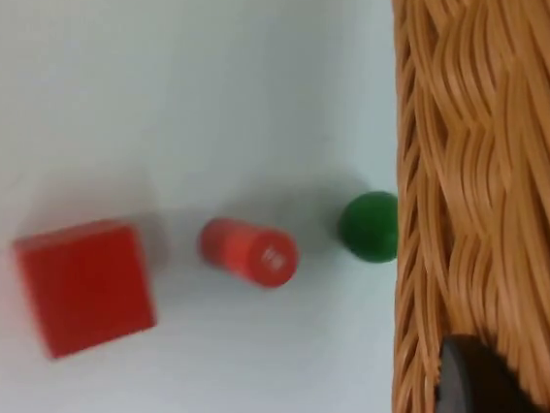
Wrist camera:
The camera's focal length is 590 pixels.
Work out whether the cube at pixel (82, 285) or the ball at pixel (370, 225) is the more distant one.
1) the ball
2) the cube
1
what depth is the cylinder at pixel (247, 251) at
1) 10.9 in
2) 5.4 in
1
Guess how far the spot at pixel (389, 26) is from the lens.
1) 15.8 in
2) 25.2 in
1
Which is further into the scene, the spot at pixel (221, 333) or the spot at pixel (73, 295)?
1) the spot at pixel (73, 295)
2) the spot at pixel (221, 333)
2
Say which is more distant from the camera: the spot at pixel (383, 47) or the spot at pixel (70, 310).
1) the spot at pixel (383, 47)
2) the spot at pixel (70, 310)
1
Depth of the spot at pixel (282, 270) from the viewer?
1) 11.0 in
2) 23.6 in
1
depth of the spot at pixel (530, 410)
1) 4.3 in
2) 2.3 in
1
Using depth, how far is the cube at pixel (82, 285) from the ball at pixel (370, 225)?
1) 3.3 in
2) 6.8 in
2
